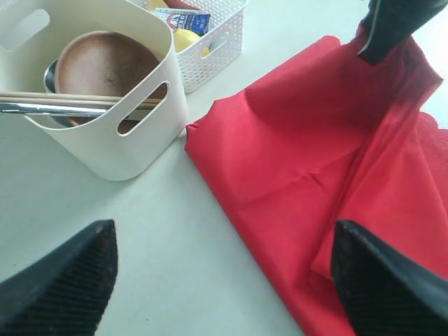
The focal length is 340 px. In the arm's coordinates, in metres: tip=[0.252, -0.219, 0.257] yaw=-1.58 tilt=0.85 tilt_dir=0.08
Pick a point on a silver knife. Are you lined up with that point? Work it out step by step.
Silver knife: at (41, 108)
Where the gripper would land, going straight down: (248, 307)
Gap right in the image ≈ -0.197 m
Gap up in the image ≈ 0.171 m
Image right, in the arm's axes = (cos(yaw), sin(yaw)) = (cos(-1.58), sin(-1.58)) = (-0.009, -1.000)
Image up, in the arm's axes = (-sin(yaw), cos(yaw)) = (1.000, -0.009)
Move = gap right · image right + gap up · image up = -0.197 · (-0.009, -1.000) + 0.171 · (1.000, -0.009) = (0.173, 0.195) m
Goal = tip + move = (0.252, -0.219) + (0.173, 0.195) = (0.425, -0.024) m
Length of the move = √(0.173² + 0.195²) = 0.261 m
Lined up (within 0.02 m)? 0.261 ≥ 0.02, so no
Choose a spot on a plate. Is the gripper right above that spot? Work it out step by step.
Plate: at (105, 66)
Where the gripper would land, going straight down: (248, 307)
Gap right in the image ≈ -0.162 m
Gap up in the image ≈ 0.258 m
Image right, in the arm's axes = (cos(yaw), sin(yaw)) = (cos(-1.58), sin(-1.58)) = (-0.009, -1.000)
Image up, in the arm's axes = (-sin(yaw), cos(yaw)) = (1.000, -0.009)
Move = gap right · image right + gap up · image up = -0.162 · (-0.009, -1.000) + 0.258 · (1.000, -0.009) = (0.259, 0.160) m
Goal = tip + move = (0.252, -0.219) + (0.259, 0.160) = (0.511, -0.059) m
Length of the move = √(0.259² + 0.160²) = 0.304 m
Lined up (within 0.02 m)? 0.304 ≥ 0.02, so no
